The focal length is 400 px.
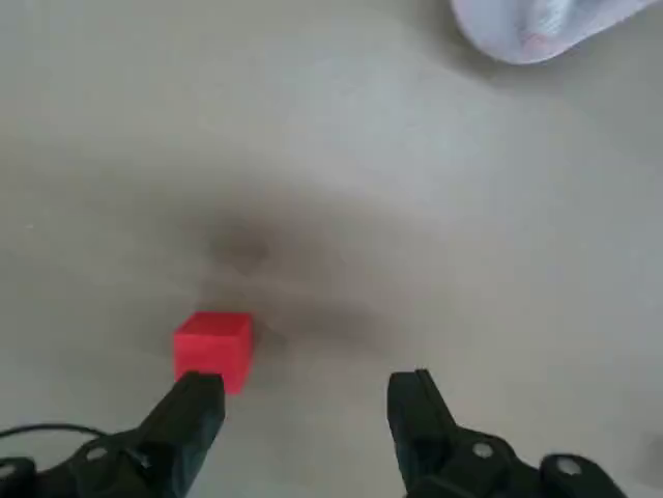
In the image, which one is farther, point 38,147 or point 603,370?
point 603,370

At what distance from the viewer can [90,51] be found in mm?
216

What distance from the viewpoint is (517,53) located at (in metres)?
0.202

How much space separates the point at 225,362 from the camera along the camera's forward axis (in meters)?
0.214

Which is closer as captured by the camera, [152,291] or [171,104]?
[171,104]

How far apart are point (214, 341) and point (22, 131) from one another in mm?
161

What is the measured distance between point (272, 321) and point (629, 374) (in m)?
0.232

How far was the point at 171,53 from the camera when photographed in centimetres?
21.6

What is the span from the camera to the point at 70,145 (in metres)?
0.225

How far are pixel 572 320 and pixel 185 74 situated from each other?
0.889 ft

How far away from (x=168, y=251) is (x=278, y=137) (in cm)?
9.4

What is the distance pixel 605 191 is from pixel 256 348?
0.230 metres

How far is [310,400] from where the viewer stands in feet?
0.849

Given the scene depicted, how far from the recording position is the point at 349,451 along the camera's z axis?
0.875ft

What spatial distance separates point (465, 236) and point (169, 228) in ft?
0.574

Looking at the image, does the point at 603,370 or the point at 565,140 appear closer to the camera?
the point at 565,140

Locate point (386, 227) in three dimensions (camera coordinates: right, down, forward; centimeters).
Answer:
(3.1, -1.5, 23.6)

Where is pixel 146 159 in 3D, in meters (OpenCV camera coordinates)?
(-0.107, -0.054, 0.227)

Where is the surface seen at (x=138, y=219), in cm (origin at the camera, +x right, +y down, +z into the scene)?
(-11.5, -2.0, 23.4)

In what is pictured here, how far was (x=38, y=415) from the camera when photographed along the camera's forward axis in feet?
0.851

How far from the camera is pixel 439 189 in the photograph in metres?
0.232
